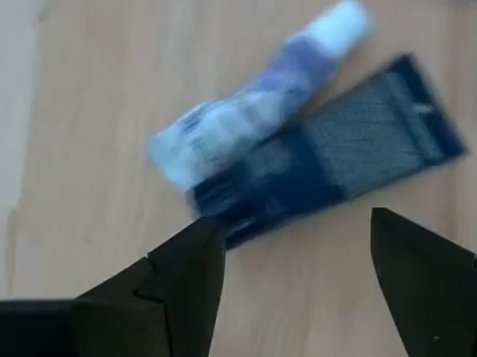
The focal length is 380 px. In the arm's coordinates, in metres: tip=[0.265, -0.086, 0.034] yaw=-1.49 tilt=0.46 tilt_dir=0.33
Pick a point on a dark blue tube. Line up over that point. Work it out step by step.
Dark blue tube: at (333, 152)
Spot straight below the gripper: (298, 216)
Error right in the picture ≈ 0.013 m
Error up in the picture ≈ 0.023 m
Picture right, in the arm's axes = (cos(yaw), sin(yaw)) = (cos(-1.49), sin(-1.49)) = (0.081, -0.997)
Picture up, in the arm's axes = (-sin(yaw), cos(yaw)) = (0.997, 0.081)
Move = error right × picture right + error up × picture up = 0.013 × (0.081, -0.997) + 0.023 × (0.997, 0.081) = (0.024, -0.011) m
Target = tip + move = (0.265, -0.086) + (0.024, -0.011) = (0.289, -0.097) m
Length of the move = √(0.024² + (-0.011)²) = 0.026 m
Lined up before moving (within 0.02 m)? 0.026 ≥ 0.02, so no
